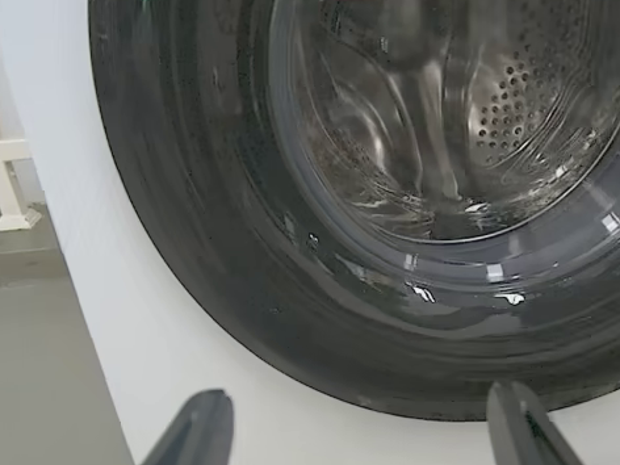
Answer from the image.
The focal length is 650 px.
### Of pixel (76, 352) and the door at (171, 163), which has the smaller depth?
That's the door at (171, 163).

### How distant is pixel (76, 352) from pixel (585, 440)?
It's about 760 mm.

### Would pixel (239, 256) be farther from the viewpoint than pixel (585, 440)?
Nope

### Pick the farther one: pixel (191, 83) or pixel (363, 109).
pixel (363, 109)

